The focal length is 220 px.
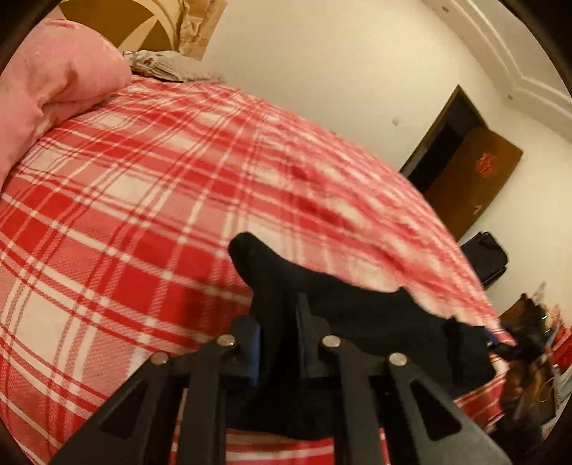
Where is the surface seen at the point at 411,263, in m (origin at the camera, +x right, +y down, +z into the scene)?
(0.283, 0.042, 0.407)

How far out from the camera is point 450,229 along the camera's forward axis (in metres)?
2.172

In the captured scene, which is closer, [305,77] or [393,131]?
[305,77]

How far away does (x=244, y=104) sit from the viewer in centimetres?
72.6

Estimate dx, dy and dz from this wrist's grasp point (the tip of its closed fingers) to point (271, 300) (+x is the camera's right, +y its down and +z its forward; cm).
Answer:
(-0.4, -0.7, -2.4)

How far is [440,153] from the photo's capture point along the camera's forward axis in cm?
259.0

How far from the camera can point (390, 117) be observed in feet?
6.138

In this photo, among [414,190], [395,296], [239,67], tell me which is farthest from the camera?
[239,67]

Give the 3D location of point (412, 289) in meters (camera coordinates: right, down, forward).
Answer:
(0.238, 0.081, 0.333)

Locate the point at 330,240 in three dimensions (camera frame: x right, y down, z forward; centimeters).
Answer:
(7.0, -0.5, 29.8)

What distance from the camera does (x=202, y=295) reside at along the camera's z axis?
160 millimetres

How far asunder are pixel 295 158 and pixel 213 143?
0.626 feet

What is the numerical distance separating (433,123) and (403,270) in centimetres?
265.3

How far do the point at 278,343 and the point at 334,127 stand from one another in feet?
7.700

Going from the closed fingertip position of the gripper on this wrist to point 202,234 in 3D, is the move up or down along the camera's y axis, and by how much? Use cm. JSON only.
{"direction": "up", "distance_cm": 4.4}

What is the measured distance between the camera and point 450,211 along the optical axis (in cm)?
222.0

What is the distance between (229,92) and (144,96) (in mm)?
532

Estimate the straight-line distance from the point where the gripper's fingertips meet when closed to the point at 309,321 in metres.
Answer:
0.040

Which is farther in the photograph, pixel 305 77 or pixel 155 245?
pixel 305 77

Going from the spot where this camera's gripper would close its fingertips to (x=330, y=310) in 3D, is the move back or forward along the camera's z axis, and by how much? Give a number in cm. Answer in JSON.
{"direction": "forward", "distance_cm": 6.8}

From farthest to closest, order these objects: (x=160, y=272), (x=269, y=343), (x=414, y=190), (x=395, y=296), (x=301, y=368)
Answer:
(x=414, y=190), (x=395, y=296), (x=160, y=272), (x=269, y=343), (x=301, y=368)

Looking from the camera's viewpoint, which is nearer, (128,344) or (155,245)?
(128,344)

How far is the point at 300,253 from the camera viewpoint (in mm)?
249

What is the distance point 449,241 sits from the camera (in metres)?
0.829

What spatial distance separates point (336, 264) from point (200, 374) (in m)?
0.230

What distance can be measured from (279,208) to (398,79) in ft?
8.030

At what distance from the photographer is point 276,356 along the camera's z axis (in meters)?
0.093
